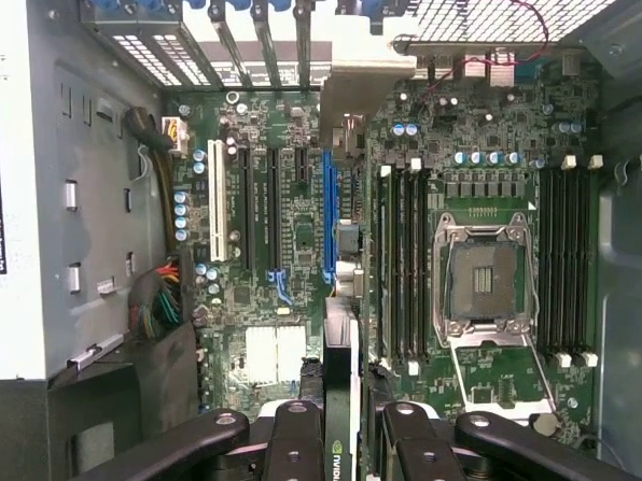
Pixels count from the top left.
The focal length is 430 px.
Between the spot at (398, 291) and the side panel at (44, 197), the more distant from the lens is the spot at (398, 291).
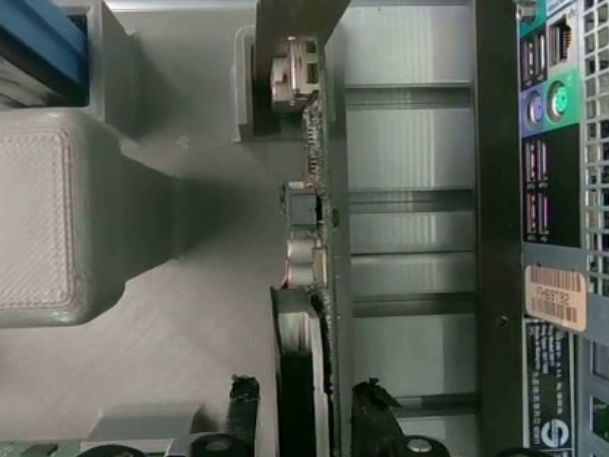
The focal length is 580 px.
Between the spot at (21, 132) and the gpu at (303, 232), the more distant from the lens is the gpu at (303, 232).
